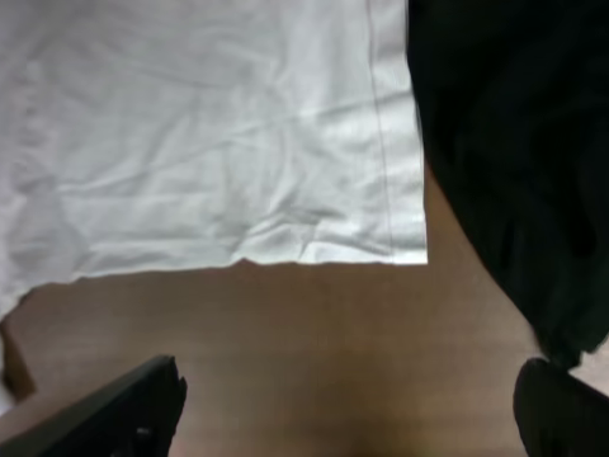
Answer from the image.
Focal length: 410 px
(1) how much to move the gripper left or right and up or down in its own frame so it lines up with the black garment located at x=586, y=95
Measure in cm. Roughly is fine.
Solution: Right by 14 cm / up by 4 cm
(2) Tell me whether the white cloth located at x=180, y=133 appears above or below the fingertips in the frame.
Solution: Above
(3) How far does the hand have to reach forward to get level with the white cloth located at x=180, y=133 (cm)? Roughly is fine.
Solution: Around 24 cm
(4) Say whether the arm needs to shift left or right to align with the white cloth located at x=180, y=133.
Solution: Left
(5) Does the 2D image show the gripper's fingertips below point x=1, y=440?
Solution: No
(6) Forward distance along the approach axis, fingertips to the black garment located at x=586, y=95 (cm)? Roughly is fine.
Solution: Around 18 cm
